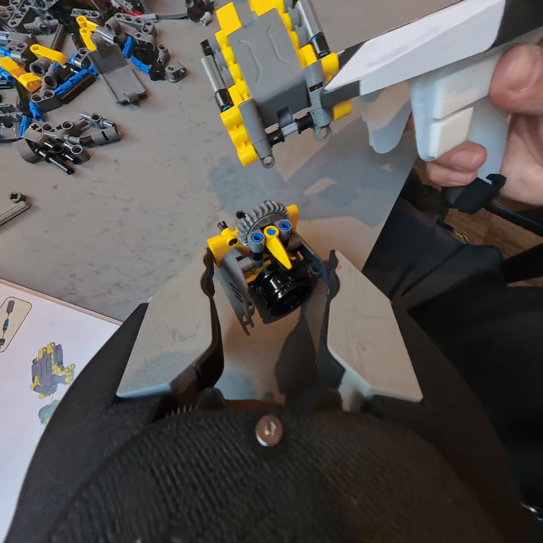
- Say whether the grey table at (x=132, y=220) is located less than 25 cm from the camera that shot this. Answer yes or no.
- yes
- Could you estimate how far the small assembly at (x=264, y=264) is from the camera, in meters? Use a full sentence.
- The distance from the camera to the small assembly at (x=264, y=264) is 0.126 m.
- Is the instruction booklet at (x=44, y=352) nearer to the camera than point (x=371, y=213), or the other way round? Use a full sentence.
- Between the instruction booklet at (x=44, y=352) and point (x=371, y=213), the nearer to the camera turns out to be the instruction booklet at (x=44, y=352).
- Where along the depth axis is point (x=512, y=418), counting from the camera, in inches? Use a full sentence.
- The distance from the camera to point (x=512, y=418) is 5.2 in.
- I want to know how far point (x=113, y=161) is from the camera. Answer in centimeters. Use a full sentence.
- Point (x=113, y=161) lies at roughly 16.5 cm from the camera.
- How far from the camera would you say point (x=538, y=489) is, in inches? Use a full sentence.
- From where the picture was taken, point (x=538, y=489) is about 4.4 in away.
